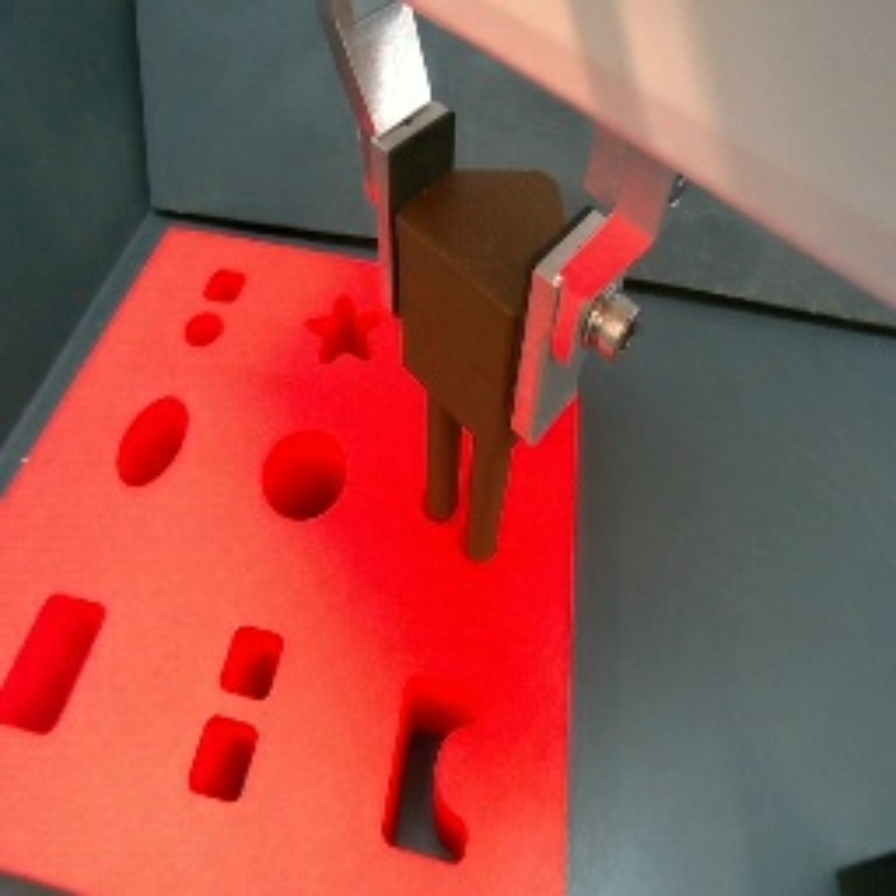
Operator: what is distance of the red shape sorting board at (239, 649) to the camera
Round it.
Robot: 20 cm
